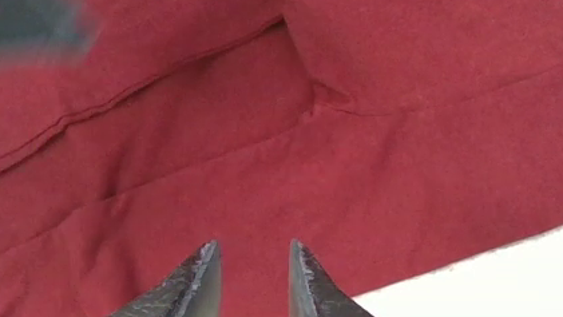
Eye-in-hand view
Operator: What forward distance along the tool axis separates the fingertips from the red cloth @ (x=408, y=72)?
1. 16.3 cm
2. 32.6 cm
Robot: 1
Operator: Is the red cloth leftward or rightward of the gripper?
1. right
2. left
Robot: 1
